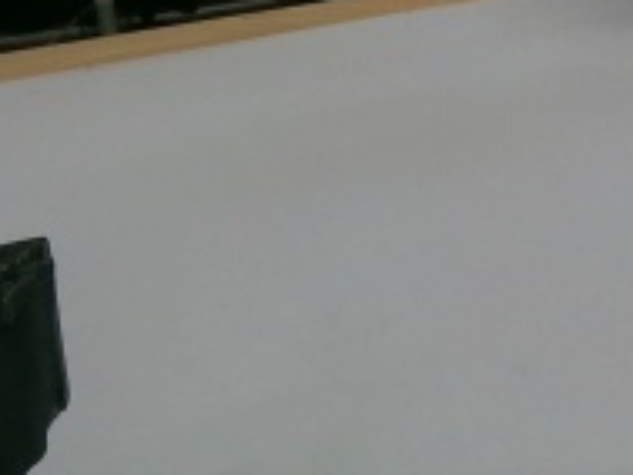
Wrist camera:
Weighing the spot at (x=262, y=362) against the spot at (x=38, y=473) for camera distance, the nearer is the spot at (x=38, y=473).
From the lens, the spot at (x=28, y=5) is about 64.5 inches away.
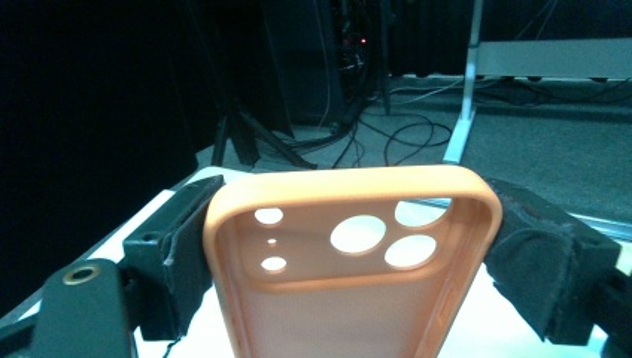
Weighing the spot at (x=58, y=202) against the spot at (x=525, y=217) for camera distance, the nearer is the spot at (x=525, y=217).
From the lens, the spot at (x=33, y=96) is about 34.9 inches away.
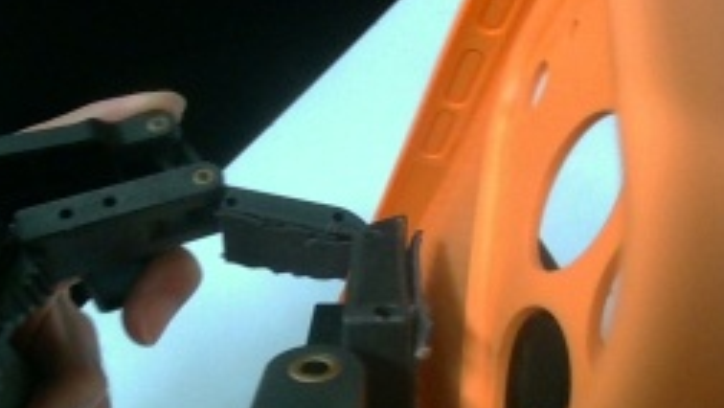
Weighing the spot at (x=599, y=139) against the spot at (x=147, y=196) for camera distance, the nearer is the spot at (x=147, y=196).
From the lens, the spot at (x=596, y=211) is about 11.2 inches away.
